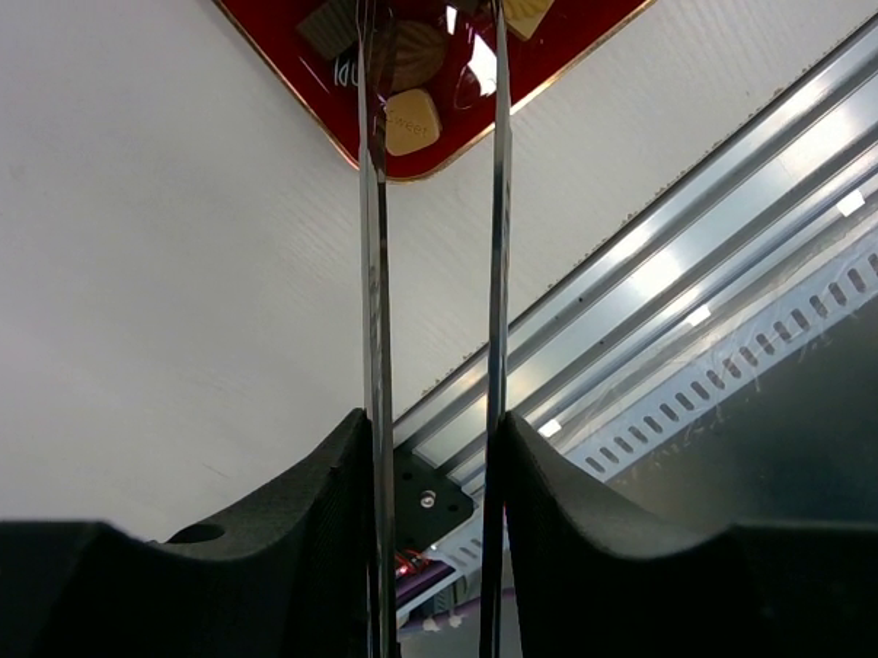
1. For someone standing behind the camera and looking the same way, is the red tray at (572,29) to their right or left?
right
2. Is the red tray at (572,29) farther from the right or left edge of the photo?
left
